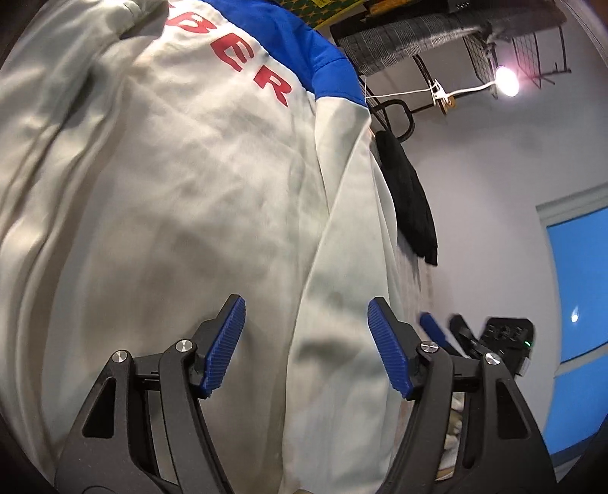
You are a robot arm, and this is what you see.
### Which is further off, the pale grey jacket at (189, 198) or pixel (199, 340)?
The more distant is the pale grey jacket at (189, 198).

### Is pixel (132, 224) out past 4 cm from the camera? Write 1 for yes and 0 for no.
1

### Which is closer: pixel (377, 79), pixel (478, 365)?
That would be pixel (478, 365).

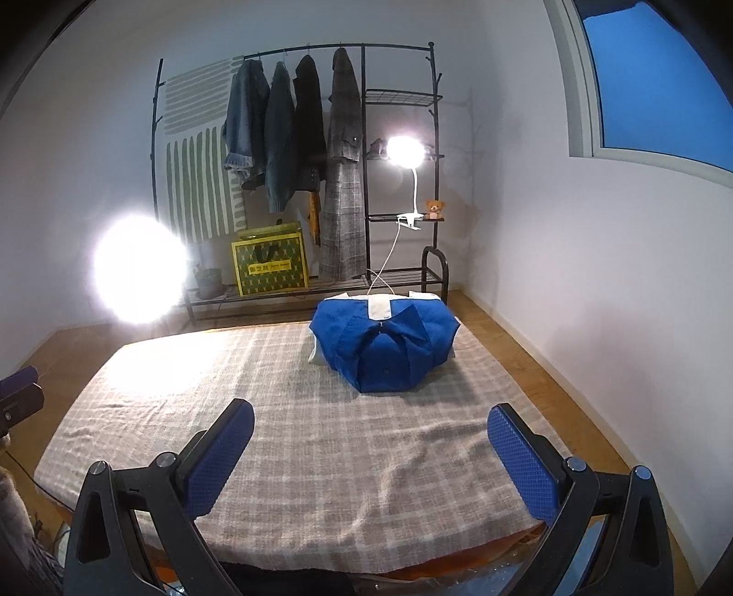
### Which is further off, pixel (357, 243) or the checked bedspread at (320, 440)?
The more distant is pixel (357, 243).

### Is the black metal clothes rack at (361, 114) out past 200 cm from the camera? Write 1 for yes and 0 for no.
0

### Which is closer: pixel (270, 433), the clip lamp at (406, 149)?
That would be pixel (270, 433).

